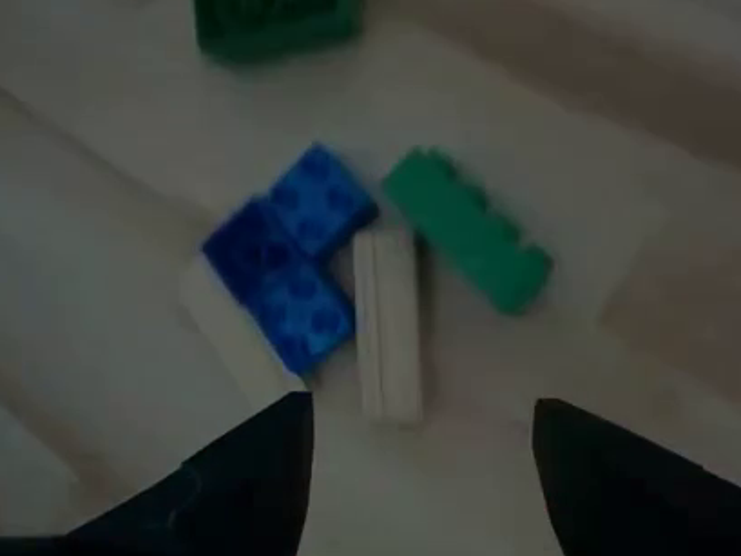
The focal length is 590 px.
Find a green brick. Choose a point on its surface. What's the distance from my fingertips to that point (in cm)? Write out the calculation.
Where the fingertips would meet: at (432, 414), depth ≈ 10.9 cm
Green brick: at (464, 232), depth ≈ 19.6 cm
Forward = object depth - fingertip depth = 19.6 - 10.9 = 8.7 cm
Right of the fingertips ≈ 1.9 cm
Down from the fingertips ≈ -4.6 cm
Straight-line distance = sqrt(forward^2 + right^2 + down^2) = sqrt(8.7^2 + 1.9^2 + (-4.6)^2) = 10.0 cm
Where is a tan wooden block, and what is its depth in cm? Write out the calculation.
Location: (388, 326)
Edge pixels: (382, 227), (393, 422)
Span in pixels = sqrt((393 - 382)^2 + (422 - 227)^2) = 195 px
Physical span ≈ 7.5 cm
Depth = focal length * physical span / span in pixels = 590 * 7.5 / 195 = 22.7 cm
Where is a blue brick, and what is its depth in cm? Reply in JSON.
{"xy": [288, 258], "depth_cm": 22.8}
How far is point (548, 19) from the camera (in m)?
0.22
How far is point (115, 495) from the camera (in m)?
0.28
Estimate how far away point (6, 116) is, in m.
0.30
